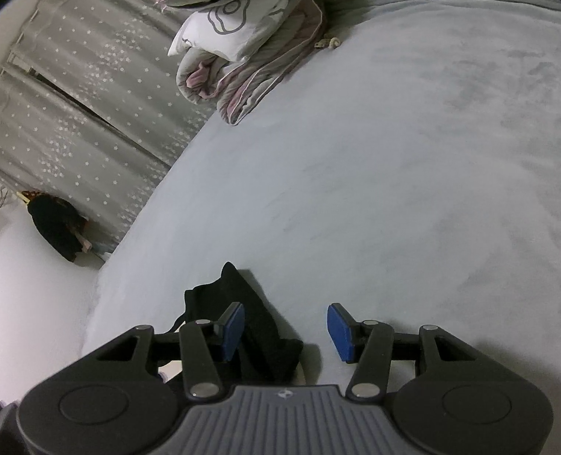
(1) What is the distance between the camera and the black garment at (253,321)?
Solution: About 24.1 cm.
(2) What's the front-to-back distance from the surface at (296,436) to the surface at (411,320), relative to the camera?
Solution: About 11.4 cm.
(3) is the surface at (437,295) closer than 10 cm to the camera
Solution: Nope.
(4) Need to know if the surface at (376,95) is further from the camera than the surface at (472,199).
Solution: Yep.
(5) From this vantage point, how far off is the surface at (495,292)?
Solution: About 12.0 cm.
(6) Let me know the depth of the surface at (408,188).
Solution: About 20.9 cm.
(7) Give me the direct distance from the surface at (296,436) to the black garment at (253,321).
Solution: About 20.8 cm.
